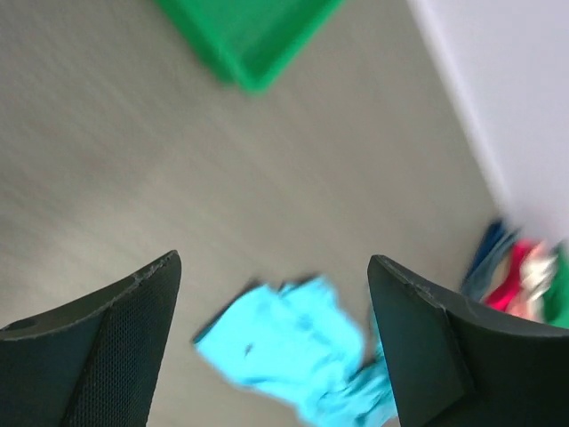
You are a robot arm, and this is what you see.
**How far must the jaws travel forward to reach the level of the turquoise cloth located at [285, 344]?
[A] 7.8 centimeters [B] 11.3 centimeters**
[A]

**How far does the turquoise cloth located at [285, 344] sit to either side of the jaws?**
right: 0.5 centimeters

